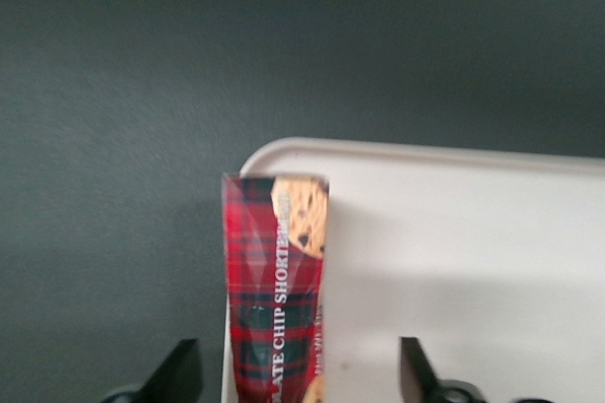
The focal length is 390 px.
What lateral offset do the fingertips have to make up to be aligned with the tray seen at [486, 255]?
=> right 11.3 cm
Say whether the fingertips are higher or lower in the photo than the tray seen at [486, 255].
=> lower
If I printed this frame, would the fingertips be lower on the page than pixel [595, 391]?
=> no
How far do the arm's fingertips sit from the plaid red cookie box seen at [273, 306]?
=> 3.5 cm
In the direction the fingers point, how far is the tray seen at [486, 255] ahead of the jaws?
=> 8.5 cm
